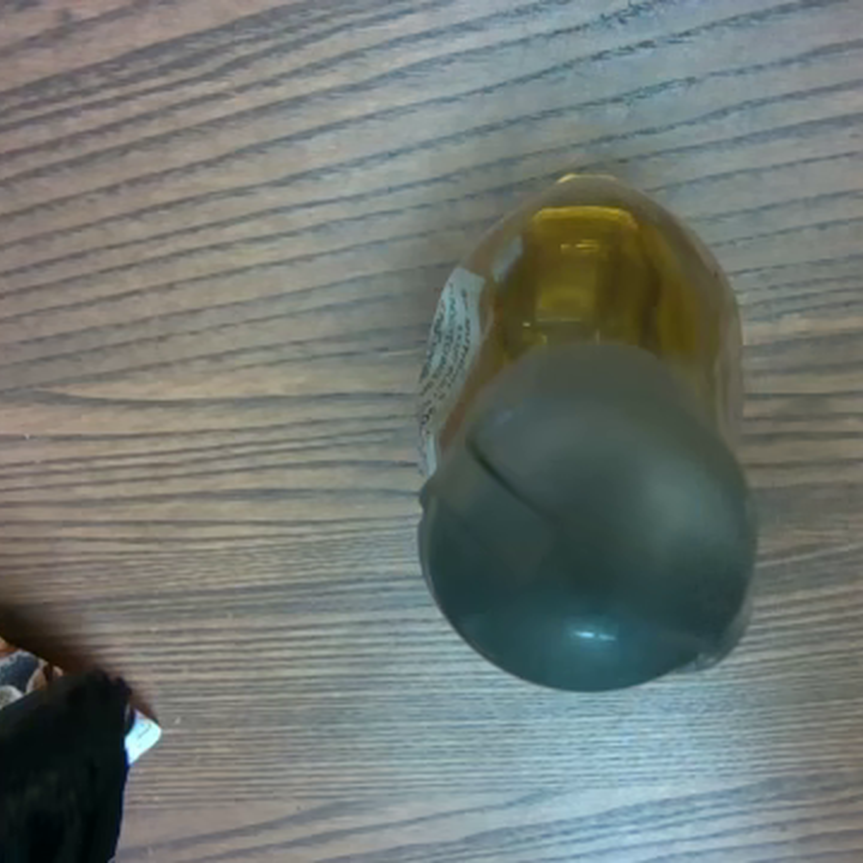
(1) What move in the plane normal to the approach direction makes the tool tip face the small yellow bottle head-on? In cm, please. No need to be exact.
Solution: Right by 0 cm / up by 4 cm
